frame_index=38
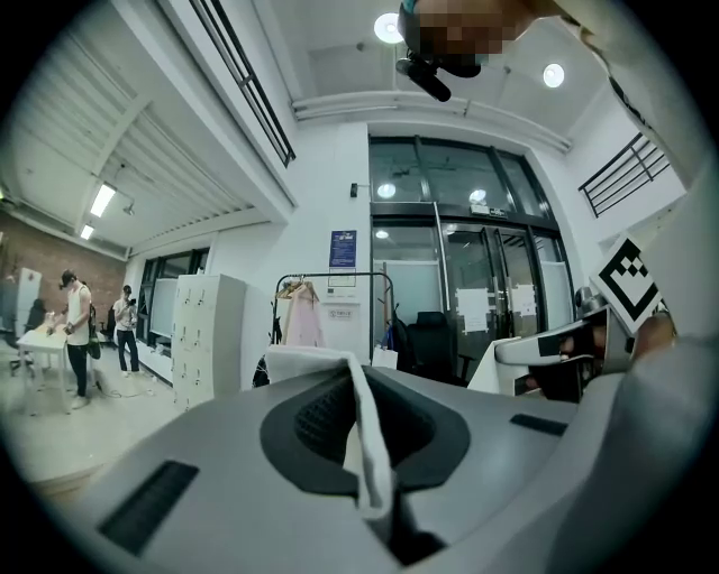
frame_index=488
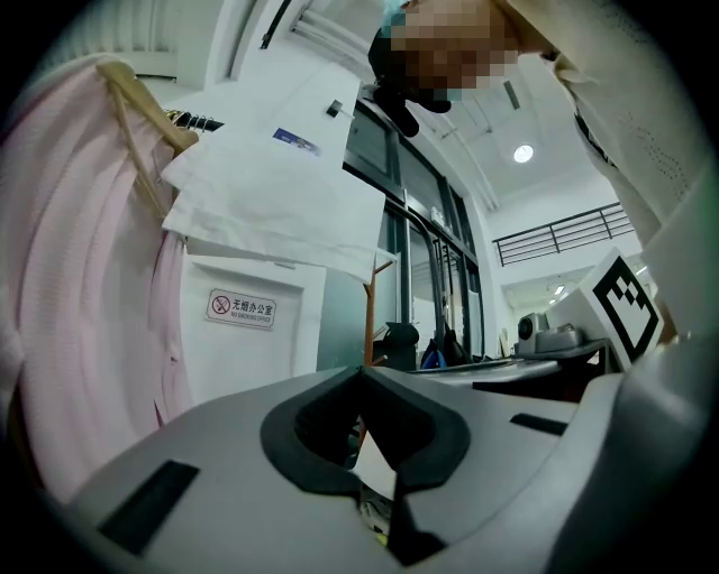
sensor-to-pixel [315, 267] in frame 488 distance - 0.7 m
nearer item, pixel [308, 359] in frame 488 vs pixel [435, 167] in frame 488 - pixel [308, 359] in frame 488
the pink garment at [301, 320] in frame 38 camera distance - 1.2 m
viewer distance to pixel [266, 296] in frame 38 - 1.9 m
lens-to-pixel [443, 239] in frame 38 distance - 2.1 m
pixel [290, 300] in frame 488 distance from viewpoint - 0.7 m
